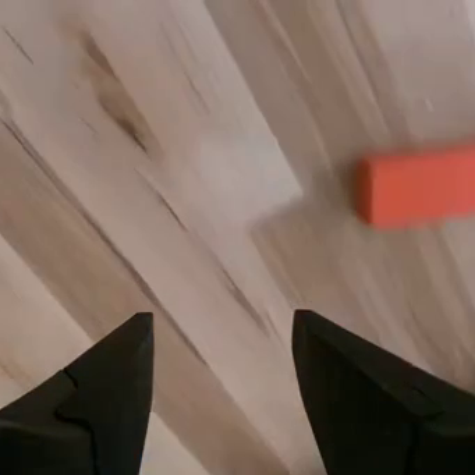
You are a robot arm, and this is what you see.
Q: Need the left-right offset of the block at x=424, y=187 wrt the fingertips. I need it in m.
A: Right by 0.091 meters
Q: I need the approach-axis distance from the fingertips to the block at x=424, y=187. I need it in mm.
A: 95 millimeters
